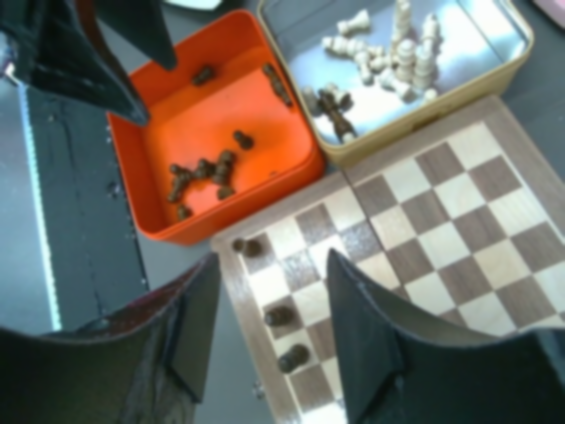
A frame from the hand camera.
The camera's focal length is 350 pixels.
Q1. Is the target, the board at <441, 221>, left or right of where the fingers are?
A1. right

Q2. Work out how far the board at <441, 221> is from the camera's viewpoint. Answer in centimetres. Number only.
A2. 28.0

